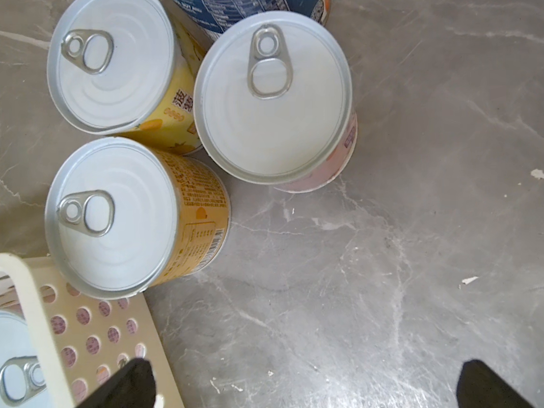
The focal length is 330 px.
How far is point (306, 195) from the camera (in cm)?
20.9
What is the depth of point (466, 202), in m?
0.19
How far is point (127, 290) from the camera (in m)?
0.16
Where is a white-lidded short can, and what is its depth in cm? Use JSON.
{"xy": [272, 91], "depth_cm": 15.4}
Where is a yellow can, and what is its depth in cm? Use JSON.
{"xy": [124, 55], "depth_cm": 16.9}
